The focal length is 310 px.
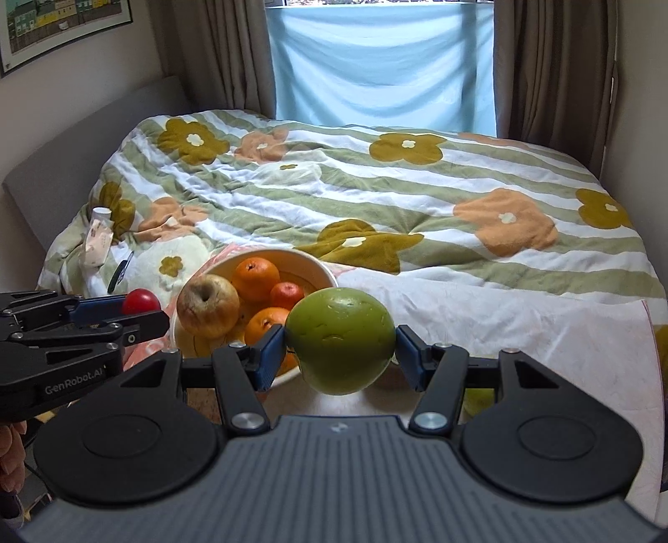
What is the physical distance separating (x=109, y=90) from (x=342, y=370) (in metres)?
1.611

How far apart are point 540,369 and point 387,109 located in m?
1.537

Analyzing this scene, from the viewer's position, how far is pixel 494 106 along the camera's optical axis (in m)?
1.240

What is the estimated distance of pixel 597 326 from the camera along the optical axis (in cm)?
27.4

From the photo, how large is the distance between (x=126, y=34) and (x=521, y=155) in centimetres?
187.5

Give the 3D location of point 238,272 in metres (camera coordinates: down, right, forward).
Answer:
(0.018, -0.116, 0.352)

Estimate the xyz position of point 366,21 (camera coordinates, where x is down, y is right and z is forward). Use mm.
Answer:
(-1088, 135, 1138)

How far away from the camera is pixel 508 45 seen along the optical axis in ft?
2.949

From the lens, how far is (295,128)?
3.965 ft

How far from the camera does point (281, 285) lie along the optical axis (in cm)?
34.5

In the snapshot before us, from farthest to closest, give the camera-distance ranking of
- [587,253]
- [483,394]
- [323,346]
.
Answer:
[587,253], [483,394], [323,346]

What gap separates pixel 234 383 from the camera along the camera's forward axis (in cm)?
7.4

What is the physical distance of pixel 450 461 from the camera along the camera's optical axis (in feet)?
0.144

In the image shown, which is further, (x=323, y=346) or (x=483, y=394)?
(x=483, y=394)

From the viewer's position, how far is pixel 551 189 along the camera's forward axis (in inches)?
31.45

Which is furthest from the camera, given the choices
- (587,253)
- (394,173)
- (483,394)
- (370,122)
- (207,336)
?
(370,122)

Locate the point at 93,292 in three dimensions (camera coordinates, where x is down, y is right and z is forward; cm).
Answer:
(10.5, -71.5, 70.4)

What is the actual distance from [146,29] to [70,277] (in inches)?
52.35

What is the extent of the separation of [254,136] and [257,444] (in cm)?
137.2

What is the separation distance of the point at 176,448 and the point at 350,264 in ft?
2.040

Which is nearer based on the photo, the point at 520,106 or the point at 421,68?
the point at 520,106

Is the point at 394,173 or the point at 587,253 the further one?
the point at 394,173

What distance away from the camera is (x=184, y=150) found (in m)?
1.070
